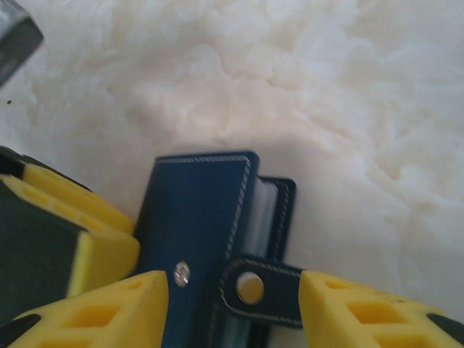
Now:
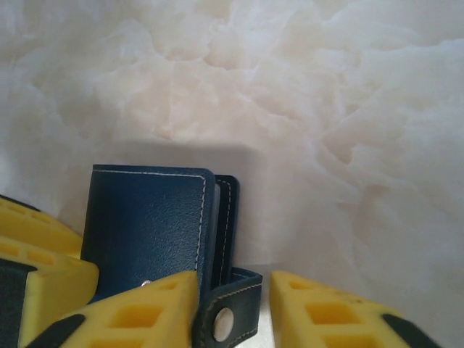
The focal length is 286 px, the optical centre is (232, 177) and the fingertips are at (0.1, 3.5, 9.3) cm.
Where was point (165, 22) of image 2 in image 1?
[235, 49]
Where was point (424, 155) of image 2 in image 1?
out of view
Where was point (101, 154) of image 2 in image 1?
[159, 152]
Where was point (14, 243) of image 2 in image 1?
[70, 208]
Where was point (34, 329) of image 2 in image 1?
[81, 286]
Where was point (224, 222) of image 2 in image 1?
[278, 220]
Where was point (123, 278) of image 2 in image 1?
[162, 257]
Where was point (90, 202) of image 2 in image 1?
[146, 191]
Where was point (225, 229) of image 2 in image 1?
[279, 227]
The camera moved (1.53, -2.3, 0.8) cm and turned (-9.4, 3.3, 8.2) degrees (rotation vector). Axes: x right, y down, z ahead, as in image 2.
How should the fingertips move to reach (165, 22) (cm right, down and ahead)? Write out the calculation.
In image 1: (235, 49)
Lens distortion: small
Corrected for the turn = (235, 49) rotated by (9.4, -3.3, -8.2) degrees = (194, -10)
Parallax in y = -10 − 22 = -32 px
Pixels from centre = -10 − 177 = -187 px
Depth = (focal length × move down − pixels from centre × move ahead) ÷ parallax = (286 × (-2.3) − (-187) × 0.8) ÷ (-32) = (-657.8 − (-149.6)) ÷ (-32) = -508.2 ÷ (-32) = 15.9 cm
Right of the camera = (x − centre x) × depth ÷ focal length = (165 − 232) × 15.9 ÷ 286 = -3.7 cm
Down from the camera = (y − centre y) × depth ÷ focal length = (22 − 177) × 15.9 ÷ 286 = -8.6 cm
From the fingertips = (right, down, depth) − fingertips = (-3.7, -8.6, 15.9) − (0.1, 3.5, 9.3) = (-3.8, -12.1, 6.6) cm
Between the fingers? no
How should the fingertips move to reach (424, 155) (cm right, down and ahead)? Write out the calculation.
In image 1: out of view, so can't triangulate
Depth ≈ 10.7 cm
Right of the camera = (x − centre x) × depth ÷ focal length = (424 − 232) × 10.7 ÷ 286 = 7.2 cm
Down from the camera = (y − centre y) × depth ÷ focal length = (155 − 177) × 10.7 ÷ 286 = -0.8 cm
From the fingertips = (right, down, depth) − fingertips = (7.2, -0.8, 10.7) − (0.1, 3.5, 9.3) = (7.1, -4.3, 1.4) cm
Between the fingers? no
